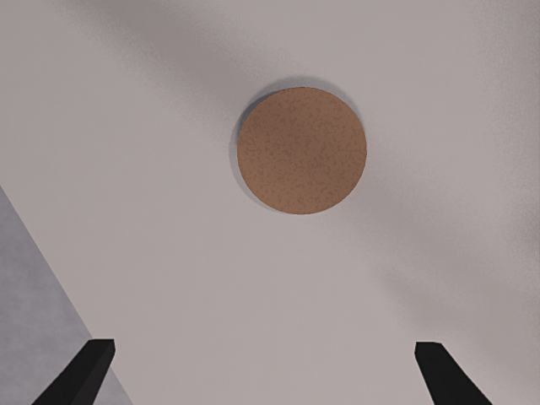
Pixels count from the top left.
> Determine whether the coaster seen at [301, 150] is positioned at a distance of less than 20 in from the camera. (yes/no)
Yes.
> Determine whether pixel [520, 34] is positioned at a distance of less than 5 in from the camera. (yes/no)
No.
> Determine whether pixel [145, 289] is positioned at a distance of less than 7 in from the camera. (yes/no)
No.
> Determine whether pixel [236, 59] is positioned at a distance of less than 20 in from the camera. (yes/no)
Yes.
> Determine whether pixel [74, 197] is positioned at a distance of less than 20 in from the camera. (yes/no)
Yes.
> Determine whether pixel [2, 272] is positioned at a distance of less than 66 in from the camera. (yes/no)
Yes.
